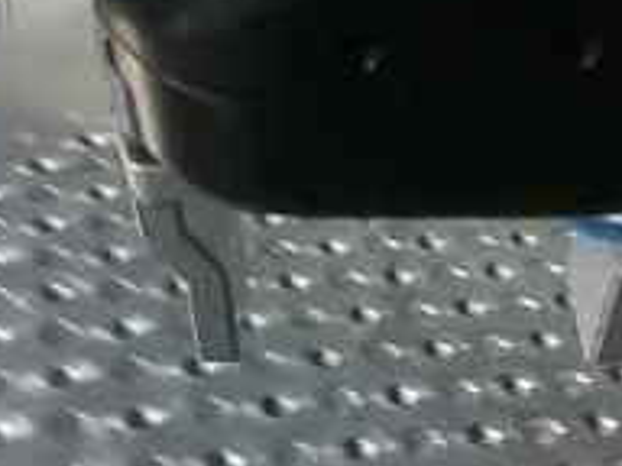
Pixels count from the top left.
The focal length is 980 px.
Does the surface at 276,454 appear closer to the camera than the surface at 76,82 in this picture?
yes

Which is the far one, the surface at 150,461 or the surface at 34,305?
the surface at 34,305

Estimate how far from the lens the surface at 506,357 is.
~9.1 in

